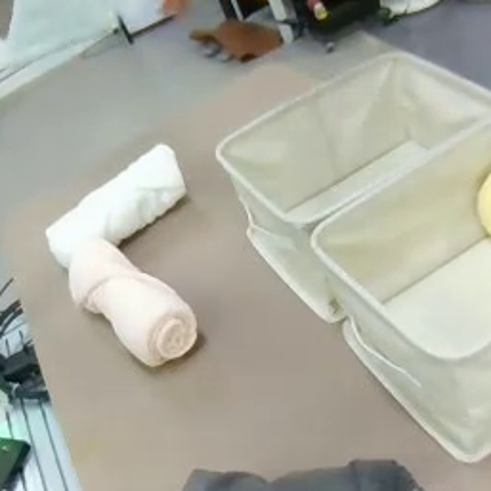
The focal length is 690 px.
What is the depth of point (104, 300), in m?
0.805
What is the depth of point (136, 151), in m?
1.158
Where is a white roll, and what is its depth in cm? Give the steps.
Location: (148, 188)
Edge pixels: (53, 255), (178, 167)
Size in the image = √((178 - 53)² + (255 - 167)²) = 153 px
Real size ≈ 21.3 cm
Depth = focal length × real size / size in the image = 690 × 21.3 / 153 = 96.1 cm
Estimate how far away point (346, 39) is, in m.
3.069
